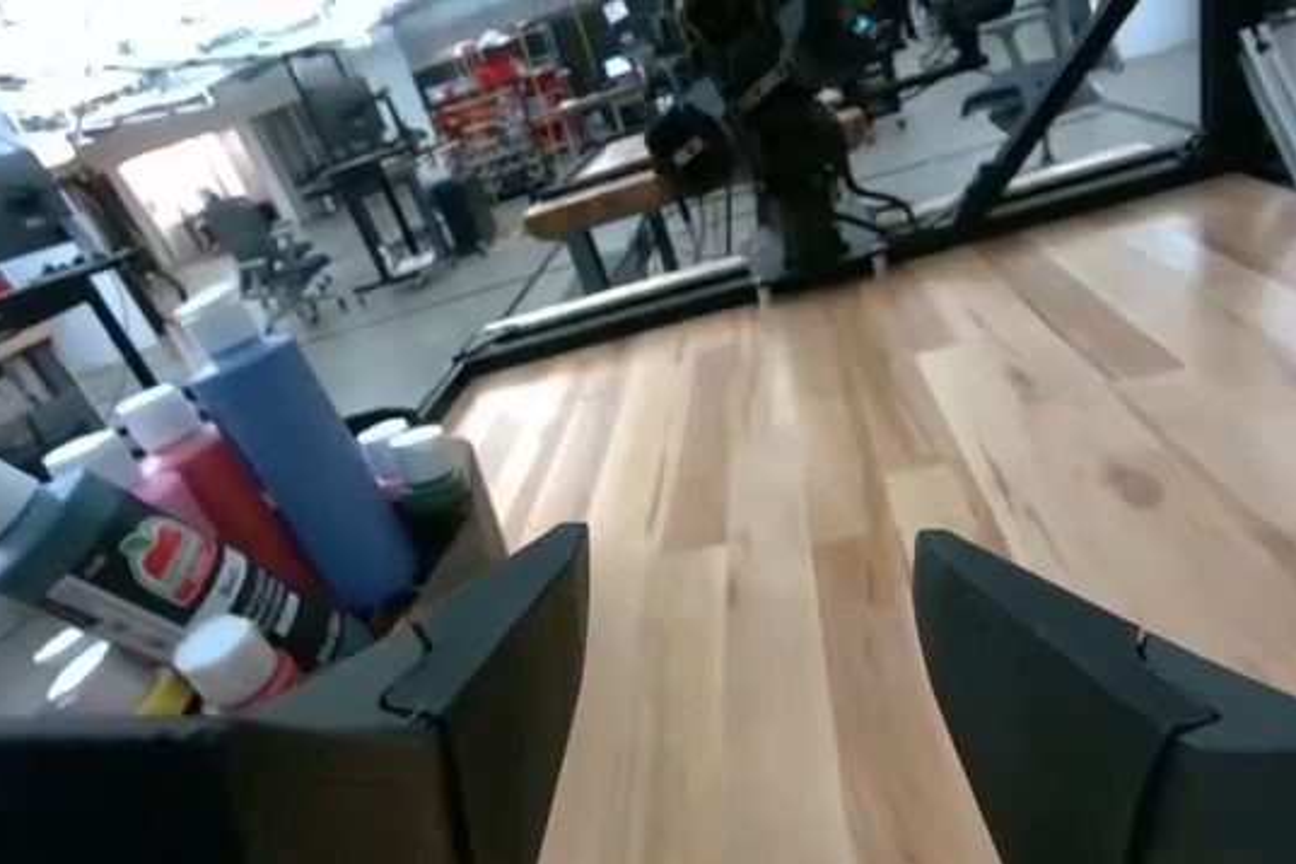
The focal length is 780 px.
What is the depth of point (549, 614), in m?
0.083
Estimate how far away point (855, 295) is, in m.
0.676
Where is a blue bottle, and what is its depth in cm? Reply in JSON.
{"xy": [257, 387], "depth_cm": 34.6}
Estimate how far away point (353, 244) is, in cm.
567.9
